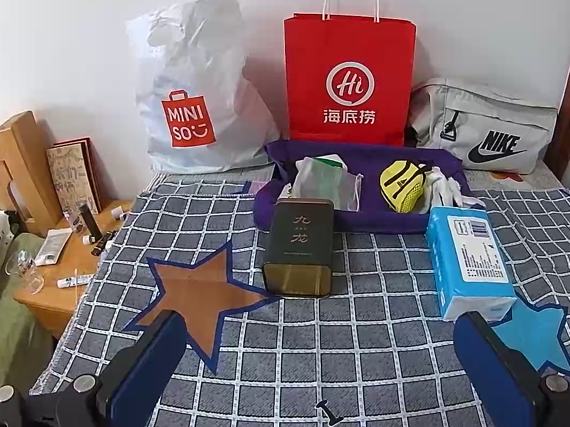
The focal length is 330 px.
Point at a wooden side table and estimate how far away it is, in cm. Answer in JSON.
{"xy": [69, 271], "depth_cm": 60.6}
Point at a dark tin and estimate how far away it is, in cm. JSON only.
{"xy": [300, 246], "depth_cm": 37.8}
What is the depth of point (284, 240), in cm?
38.6
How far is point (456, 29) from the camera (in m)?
0.577
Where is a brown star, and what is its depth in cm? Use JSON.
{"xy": [198, 295], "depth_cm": 38.8}
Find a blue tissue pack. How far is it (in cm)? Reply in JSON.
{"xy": [470, 261], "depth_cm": 36.9}
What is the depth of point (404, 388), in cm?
30.8
